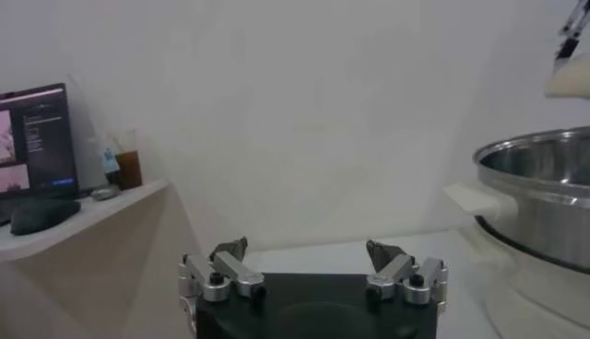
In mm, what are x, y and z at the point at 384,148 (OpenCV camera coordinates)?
(187, -47, 642)

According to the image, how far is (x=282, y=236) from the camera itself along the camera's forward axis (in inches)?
28.03

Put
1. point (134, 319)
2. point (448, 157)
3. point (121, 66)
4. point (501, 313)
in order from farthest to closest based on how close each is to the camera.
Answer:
1. point (134, 319)
2. point (121, 66)
3. point (448, 157)
4. point (501, 313)

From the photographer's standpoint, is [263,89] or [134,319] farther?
[134,319]

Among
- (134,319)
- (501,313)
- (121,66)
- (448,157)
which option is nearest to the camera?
(501,313)

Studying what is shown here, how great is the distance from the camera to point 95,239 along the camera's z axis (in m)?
0.79

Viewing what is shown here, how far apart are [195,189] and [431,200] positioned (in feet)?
1.76

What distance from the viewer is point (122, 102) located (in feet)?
2.31

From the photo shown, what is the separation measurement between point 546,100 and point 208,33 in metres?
0.70

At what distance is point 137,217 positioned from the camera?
0.76 meters

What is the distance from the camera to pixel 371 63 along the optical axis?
0.61 meters

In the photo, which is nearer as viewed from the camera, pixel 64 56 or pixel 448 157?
pixel 448 157

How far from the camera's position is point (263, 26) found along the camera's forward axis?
628mm

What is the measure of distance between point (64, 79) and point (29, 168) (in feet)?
0.73

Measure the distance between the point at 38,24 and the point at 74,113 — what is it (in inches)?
8.28

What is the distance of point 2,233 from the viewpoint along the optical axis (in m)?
0.48

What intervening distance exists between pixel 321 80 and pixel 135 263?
65.9cm

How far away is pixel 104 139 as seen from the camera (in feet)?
2.11

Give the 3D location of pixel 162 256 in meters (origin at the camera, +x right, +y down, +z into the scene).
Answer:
(-0.343, 0.219, 0.774)

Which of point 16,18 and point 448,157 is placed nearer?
point 448,157

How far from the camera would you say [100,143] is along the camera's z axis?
64.2 centimetres

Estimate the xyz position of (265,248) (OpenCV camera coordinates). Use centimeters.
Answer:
(-7.5, 18.4, 72.2)

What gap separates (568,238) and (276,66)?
549mm
